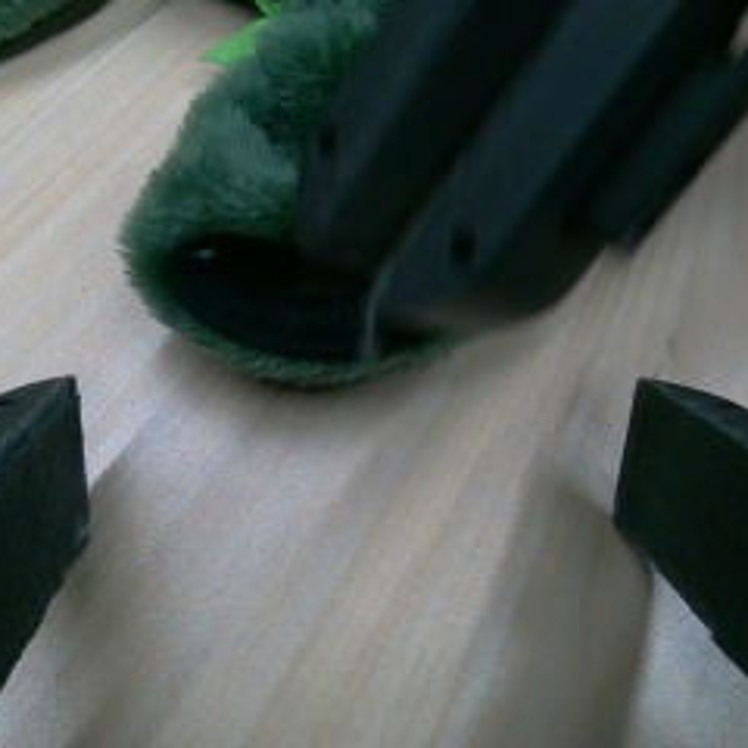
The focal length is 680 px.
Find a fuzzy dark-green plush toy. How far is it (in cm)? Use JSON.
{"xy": [225, 285], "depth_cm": 9.9}
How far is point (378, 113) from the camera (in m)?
0.07
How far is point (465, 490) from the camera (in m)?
0.10
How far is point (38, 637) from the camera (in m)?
0.10
